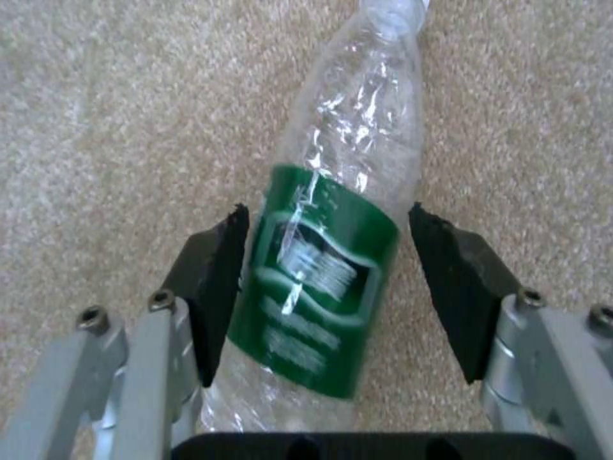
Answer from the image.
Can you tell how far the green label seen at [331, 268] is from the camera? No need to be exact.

Roughly 13 centimeters.

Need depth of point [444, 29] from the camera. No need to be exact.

Roughly 18 centimeters.

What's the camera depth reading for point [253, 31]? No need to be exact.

Roughly 18 centimeters.

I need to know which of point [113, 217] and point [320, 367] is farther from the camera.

Point [113, 217].

